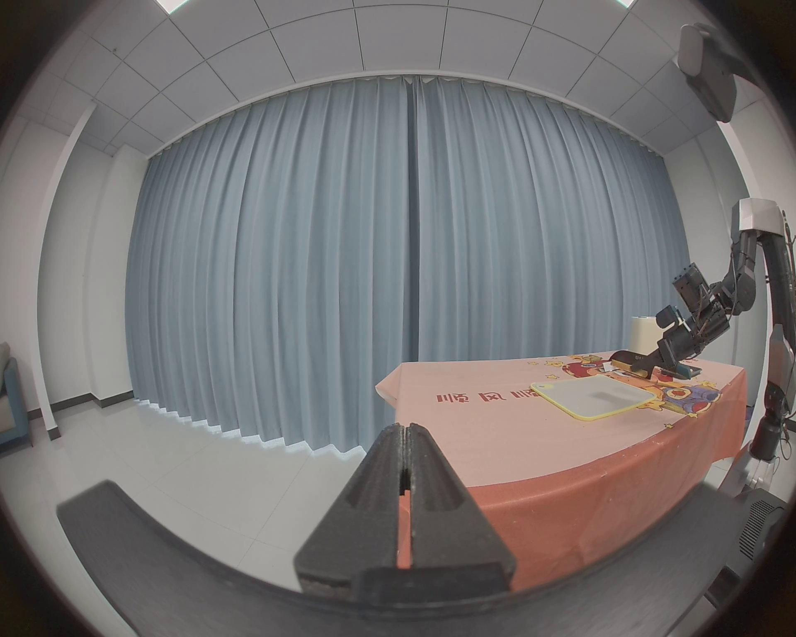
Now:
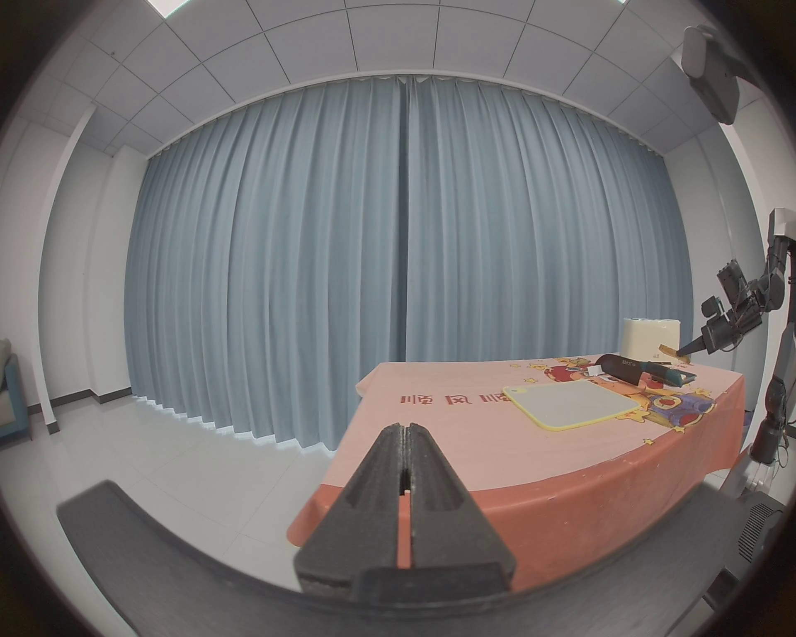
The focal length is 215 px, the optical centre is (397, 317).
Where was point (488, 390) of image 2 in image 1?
[516, 386]
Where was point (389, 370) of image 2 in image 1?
[414, 369]
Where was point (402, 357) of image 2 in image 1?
[414, 357]
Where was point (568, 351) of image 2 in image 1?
[575, 348]
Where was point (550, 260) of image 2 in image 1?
[557, 260]
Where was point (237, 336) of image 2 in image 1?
[244, 338]
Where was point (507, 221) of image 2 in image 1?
[516, 221]
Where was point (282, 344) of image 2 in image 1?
[291, 346]
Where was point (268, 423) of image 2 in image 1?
[276, 425]
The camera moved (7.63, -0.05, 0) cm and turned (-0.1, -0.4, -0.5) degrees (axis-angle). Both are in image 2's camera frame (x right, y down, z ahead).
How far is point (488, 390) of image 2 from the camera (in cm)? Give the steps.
Same point in image 1: (516, 386)
Lens distortion: too large to triangulate
Depth ≈ 46.3 cm
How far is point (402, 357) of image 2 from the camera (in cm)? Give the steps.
Same point in image 1: (414, 357)
Lens distortion: small
Without the rotation = (414, 357) rotated by (0.1, 0.4, 0.5) degrees = (415, 357)
Shift in x = 415 - 402 = 13 px
Pixels from centre = 415 - 397 = 18 px
Depth = (focal length × move right - pixels from centre × move ahead) / shift = (215 × 7.63 - 18 × 0) / 13 = (1640.45 - 0) / 13 = 1640.45 / 13 = 126.2 cm
